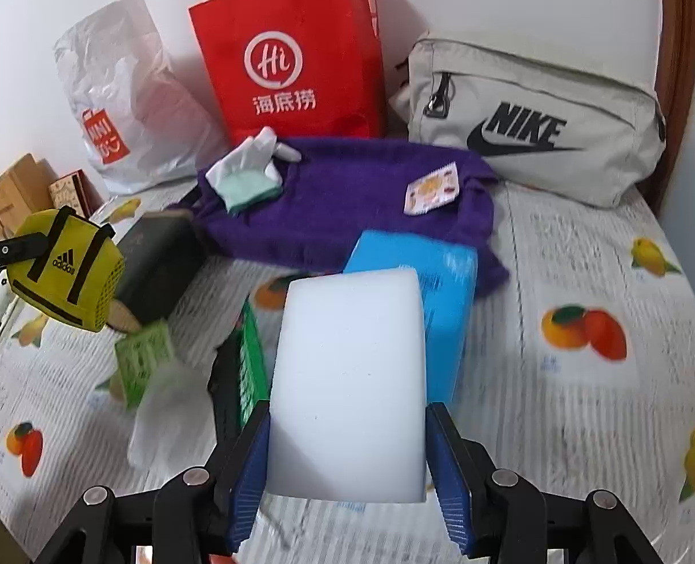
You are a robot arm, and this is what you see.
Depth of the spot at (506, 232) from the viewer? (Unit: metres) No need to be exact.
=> 0.33 m.
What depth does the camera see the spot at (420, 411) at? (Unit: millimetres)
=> 95 mm.
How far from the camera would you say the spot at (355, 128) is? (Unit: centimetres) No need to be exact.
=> 44 cm.
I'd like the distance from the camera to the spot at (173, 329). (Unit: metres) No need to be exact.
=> 0.30 m.
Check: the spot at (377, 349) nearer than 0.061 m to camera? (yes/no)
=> No.
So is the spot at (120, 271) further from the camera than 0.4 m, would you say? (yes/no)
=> No.
